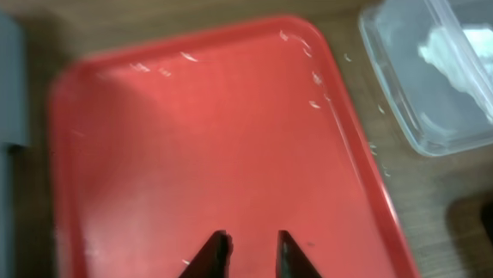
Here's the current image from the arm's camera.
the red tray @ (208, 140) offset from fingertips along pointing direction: 0.193 meters.
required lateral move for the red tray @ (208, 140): Left.
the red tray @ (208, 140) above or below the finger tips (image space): Above.
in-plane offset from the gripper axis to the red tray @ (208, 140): Left: 0.047 meters and down: 0.050 meters.
